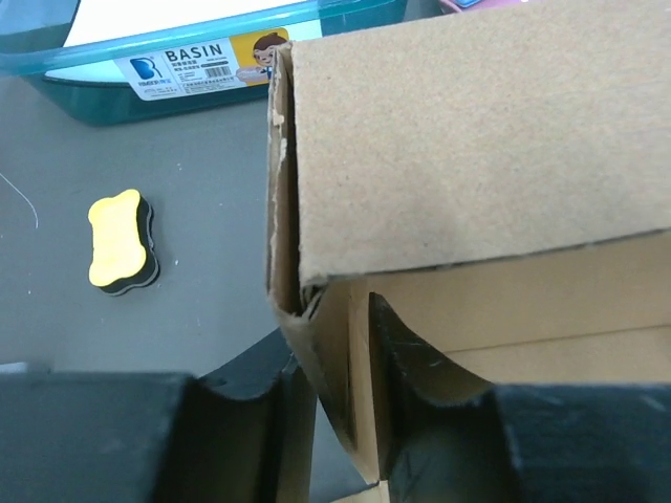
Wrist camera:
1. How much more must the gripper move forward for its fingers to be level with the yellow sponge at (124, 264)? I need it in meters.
0.077 m
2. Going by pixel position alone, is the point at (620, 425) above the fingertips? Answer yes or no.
No
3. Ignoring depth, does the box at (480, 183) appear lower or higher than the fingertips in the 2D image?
Higher
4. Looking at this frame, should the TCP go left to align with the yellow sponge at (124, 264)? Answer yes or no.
Yes
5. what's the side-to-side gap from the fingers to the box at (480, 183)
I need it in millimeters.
Right by 27 mm
